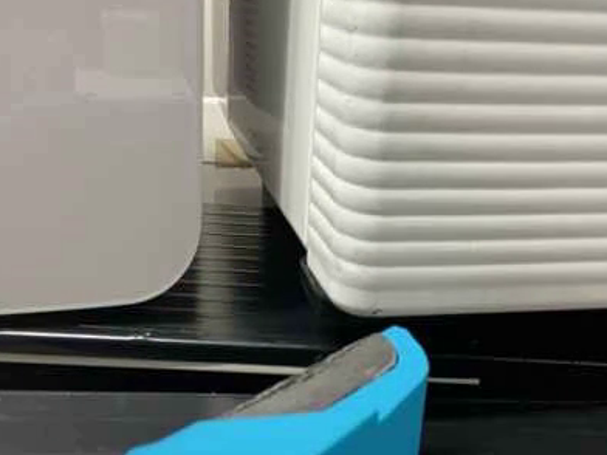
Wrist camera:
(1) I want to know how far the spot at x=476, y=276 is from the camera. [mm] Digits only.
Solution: 244
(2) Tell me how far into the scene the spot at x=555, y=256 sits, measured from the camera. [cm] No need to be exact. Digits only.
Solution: 25
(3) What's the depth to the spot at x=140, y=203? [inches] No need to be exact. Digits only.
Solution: 11
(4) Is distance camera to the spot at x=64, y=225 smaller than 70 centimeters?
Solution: Yep.
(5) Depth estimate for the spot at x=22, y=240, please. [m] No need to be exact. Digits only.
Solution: 0.27
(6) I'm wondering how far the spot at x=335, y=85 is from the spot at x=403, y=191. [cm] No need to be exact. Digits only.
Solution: 4
